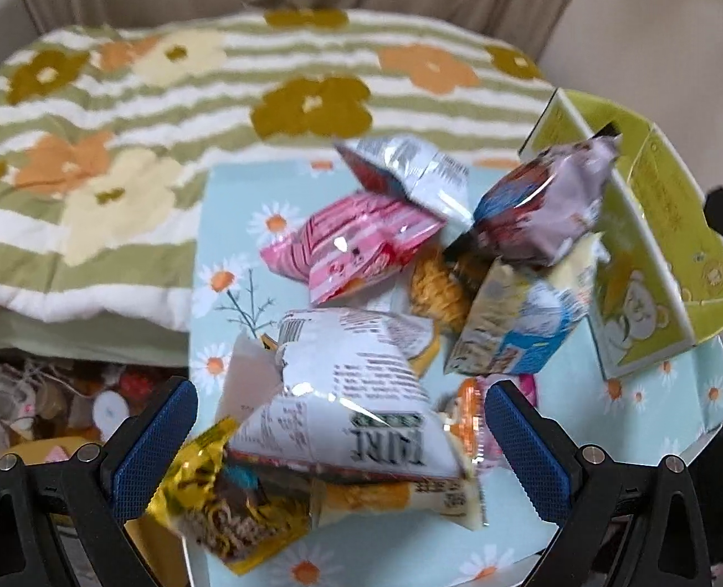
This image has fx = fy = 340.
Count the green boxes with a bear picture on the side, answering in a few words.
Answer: One green box
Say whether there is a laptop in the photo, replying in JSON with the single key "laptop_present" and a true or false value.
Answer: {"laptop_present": false}
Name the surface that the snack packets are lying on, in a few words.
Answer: A light blue daisy-print surface
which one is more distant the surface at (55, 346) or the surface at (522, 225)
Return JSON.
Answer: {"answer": "surface at (55, 346)"}
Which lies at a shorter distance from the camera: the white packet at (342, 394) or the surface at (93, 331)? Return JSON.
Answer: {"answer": "white packet at (342, 394)"}
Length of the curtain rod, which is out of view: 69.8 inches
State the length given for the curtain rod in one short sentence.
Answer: The curtain rod is 69.8 inches long.
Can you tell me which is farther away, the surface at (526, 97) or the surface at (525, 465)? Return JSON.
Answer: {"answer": "surface at (526, 97)"}
